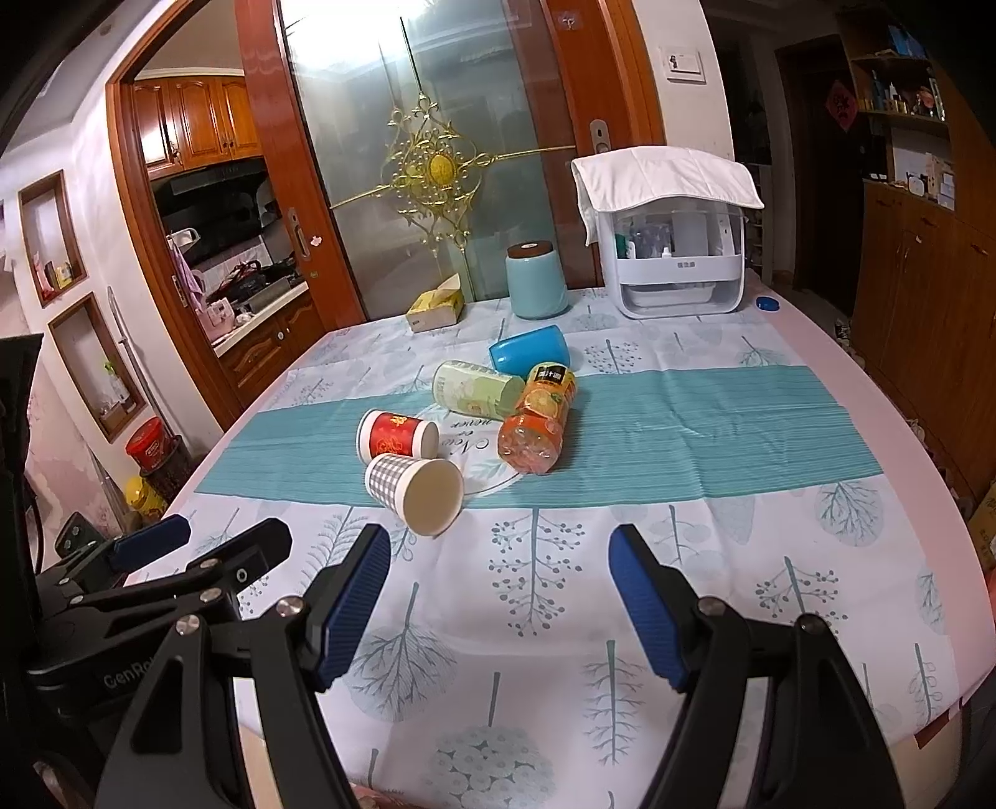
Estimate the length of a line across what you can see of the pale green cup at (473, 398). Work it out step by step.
True size: about 6.4 cm
Edge pixels: (468, 416), (483, 366)
Size in pixels = sqrt((483 - 468)^2 + (416 - 366)^2) = 52 px
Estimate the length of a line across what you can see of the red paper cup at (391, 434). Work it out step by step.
True size: about 9.4 cm
Edge pixels: (356, 438), (439, 431)
Size in pixels = sqrt((439 - 356)^2 + (438 - 431)^2) = 83 px
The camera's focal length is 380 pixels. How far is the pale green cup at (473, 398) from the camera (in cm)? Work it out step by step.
Depth = focal length * true size / size in pixels = 380 * 6.4 / 52 = 46.8 cm
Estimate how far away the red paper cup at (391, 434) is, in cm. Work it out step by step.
Depth = focal length * true size / size in pixels = 380 * 9.4 / 83 = 43.0 cm
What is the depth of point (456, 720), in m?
0.210
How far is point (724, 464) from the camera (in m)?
0.339
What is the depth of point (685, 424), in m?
0.399
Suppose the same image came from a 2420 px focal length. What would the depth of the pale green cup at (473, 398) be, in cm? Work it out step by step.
Depth = focal length * true size / size in pixels = 2420 * 6.4 / 52 = 297.8 cm
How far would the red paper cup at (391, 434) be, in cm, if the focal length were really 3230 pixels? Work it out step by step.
Depth = focal length * true size / size in pixels = 3230 * 9.4 / 83 = 365.8 cm
